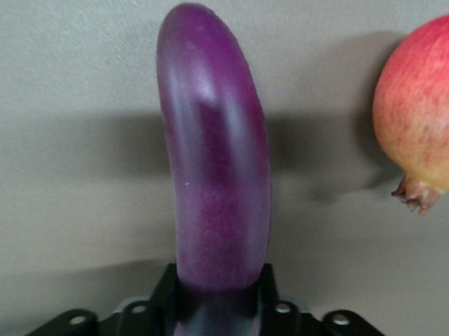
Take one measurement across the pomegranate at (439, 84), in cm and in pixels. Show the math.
True size ≈ 7.1 cm
Endpoints: (439, 18), (439, 196)
Size in pixels = 196 − 18 = 178 px
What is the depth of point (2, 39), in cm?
12.9
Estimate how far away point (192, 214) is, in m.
0.120
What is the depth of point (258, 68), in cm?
14.7
